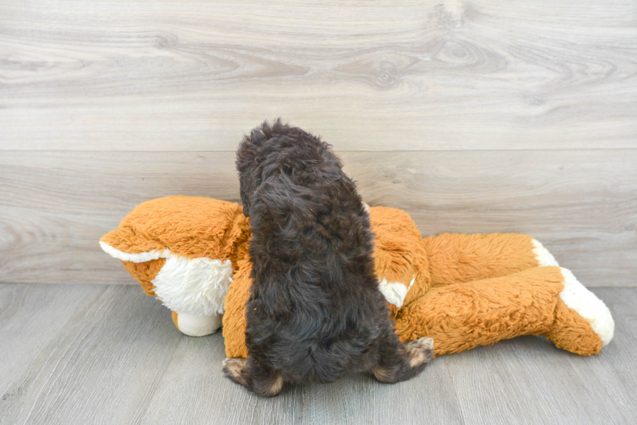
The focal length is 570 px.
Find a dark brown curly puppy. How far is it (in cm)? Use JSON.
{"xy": [311, 272], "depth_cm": 57.7}
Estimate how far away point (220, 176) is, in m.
0.796
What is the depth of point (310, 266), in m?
0.576
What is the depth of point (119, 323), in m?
0.774
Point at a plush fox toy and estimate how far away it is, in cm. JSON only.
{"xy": [403, 266], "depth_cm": 67.1}
